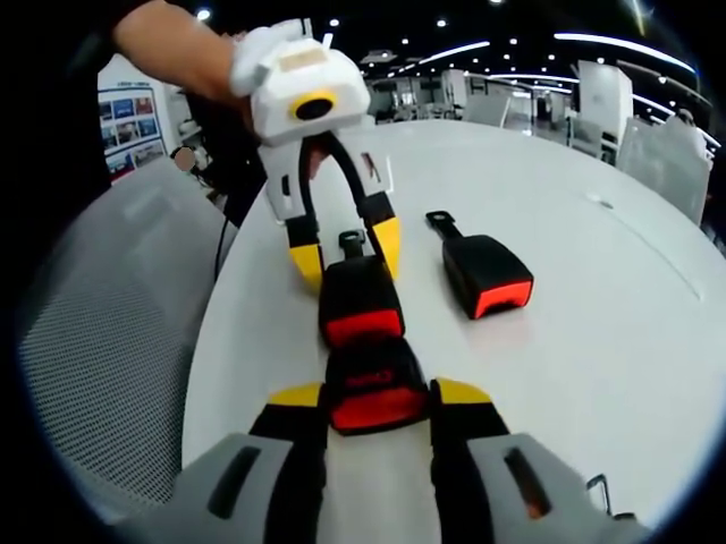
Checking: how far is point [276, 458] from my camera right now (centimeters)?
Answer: Its depth is about 4.9 cm.
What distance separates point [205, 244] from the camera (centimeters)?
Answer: Point [205, 244] sits about 27.6 cm away.
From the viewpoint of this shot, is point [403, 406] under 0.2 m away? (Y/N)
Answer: Y
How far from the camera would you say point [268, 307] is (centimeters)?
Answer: Roughly 19.4 cm from the viewpoint.
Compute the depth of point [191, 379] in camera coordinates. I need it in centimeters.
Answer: Its depth is about 14.1 cm.
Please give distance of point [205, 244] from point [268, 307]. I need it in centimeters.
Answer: Around 18.0 cm.
